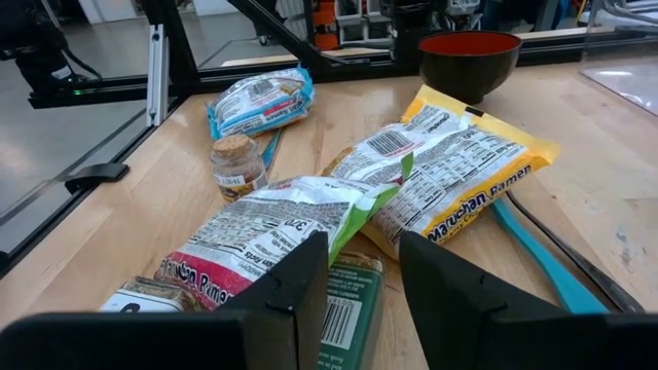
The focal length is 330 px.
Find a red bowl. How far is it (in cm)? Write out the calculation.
Position in the image: (469, 57)
Edges: (421, 67), (513, 67)
Size in pixels = 513 − 421 = 92 px
Real size ≈ 10.0 cm
Depth = focal length × real size ÷ size in pixels = 330 × 10.0 ÷ 92 = 35.9 cm
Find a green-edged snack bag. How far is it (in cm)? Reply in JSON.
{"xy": [306, 205], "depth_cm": 17.2}
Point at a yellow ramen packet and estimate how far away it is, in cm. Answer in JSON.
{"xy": [476, 154], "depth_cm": 22.7}
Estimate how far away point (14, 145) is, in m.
2.557
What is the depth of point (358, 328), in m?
0.142
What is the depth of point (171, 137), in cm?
42.3
